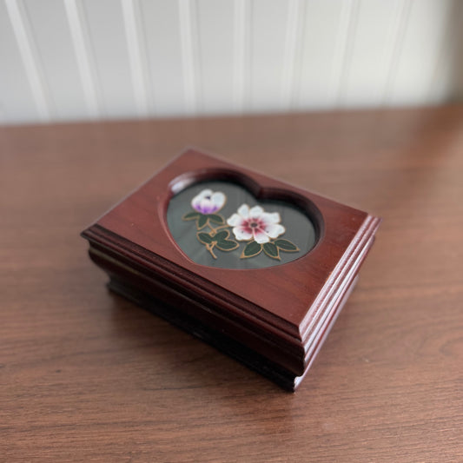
Can u tell how long the glass insert is
Roughly is fine.

Roughly 9 cm.

Can u tell how long the wooden jewelry box at pixel <235, 259> is
Roughly is fine.

Roughly 14 cm.

How far off is the glass insert from whoever took this picture? Roughly is fine.

Roughly 37 cm.

